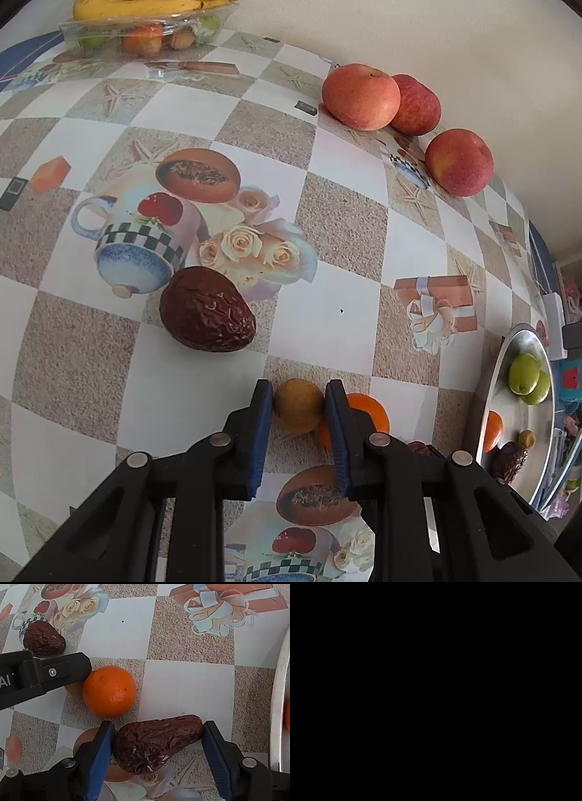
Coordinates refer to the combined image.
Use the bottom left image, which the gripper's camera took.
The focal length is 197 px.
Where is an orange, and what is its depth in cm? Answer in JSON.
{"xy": [109, 691], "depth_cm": 11.5}
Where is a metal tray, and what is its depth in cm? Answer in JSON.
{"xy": [281, 659], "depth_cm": 9.5}
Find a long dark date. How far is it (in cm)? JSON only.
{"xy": [153, 747], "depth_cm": 9.9}
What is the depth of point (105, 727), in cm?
10.5
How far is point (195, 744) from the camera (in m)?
0.121
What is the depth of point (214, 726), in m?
0.105
